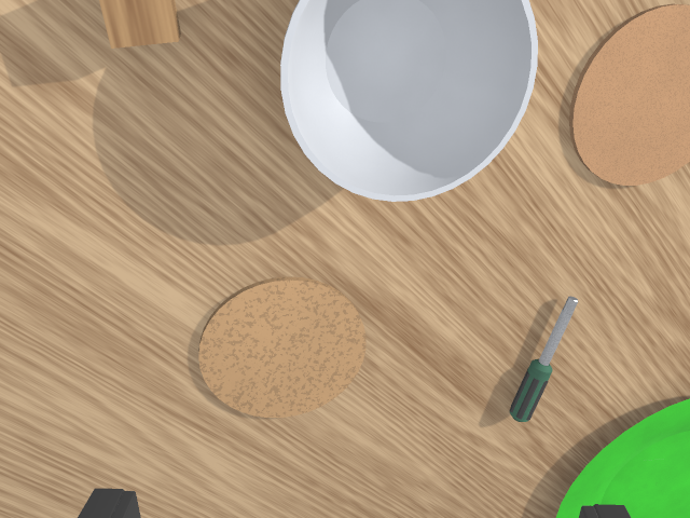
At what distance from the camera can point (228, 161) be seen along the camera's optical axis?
11.81 inches

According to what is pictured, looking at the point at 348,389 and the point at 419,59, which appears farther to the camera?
the point at 348,389

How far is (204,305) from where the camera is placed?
0.335 metres

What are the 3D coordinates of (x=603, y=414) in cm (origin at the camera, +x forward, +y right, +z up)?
(44.9, 19.6, -11.9)

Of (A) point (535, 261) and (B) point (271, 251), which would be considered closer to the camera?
(B) point (271, 251)

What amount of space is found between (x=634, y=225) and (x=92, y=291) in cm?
32.5

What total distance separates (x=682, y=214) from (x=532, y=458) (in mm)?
211

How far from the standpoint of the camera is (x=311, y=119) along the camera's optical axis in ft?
0.903

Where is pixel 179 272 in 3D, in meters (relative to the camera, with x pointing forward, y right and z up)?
(0.323, -0.091, -0.007)

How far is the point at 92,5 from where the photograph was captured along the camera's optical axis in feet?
0.841

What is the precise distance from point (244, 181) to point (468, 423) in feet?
0.793

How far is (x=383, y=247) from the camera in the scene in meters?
0.342

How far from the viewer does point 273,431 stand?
38.9 centimetres

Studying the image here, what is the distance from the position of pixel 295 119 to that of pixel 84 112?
10.4cm

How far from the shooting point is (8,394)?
0.336 m

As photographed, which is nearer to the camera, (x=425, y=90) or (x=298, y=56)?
(x=298, y=56)

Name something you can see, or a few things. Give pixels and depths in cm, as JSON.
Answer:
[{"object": "bowl", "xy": [406, 89], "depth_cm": 29.8}, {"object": "screwdriver", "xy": [540, 369], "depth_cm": 39.5}, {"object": "cube", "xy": [140, 22], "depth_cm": 23.9}, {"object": "plate", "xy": [640, 469], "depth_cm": 48.3}, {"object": "coaster", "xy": [281, 346], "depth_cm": 35.4}]

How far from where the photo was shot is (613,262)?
38.2cm
